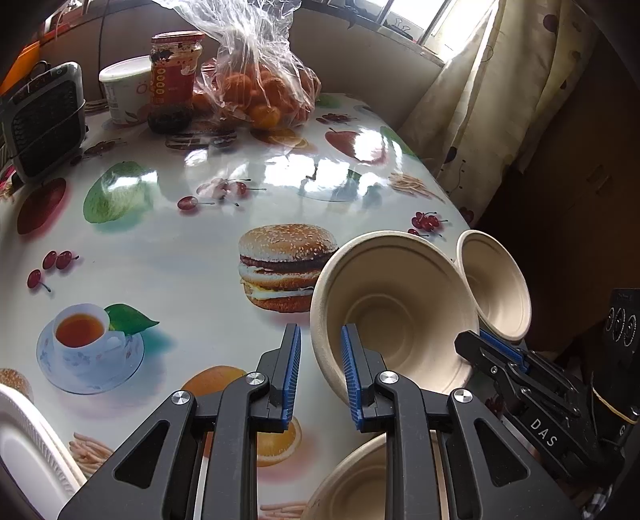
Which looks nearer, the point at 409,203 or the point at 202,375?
the point at 202,375

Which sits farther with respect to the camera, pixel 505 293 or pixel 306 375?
pixel 505 293

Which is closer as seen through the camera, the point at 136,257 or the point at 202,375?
the point at 202,375

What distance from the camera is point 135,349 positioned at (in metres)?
0.125

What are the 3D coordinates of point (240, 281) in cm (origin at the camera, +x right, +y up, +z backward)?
(-5.8, -1.0, -17.8)

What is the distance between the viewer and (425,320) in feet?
0.623

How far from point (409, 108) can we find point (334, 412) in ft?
2.478

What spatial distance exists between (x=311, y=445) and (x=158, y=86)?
0.379 metres

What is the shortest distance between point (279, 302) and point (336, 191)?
0.152 metres

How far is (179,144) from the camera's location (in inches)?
9.17

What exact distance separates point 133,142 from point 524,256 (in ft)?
3.665

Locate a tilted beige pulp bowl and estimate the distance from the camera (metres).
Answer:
(394, 304), 0.199 metres

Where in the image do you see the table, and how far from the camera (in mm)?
(167, 248), 169 mm

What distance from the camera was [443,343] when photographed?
17.1 centimetres

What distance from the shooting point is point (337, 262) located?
0.489ft

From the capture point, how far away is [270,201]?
9.04 inches

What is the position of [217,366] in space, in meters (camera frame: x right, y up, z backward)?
(-0.066, -0.063, -0.142)

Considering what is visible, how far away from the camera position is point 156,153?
8.47 inches

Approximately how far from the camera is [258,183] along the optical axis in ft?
0.778
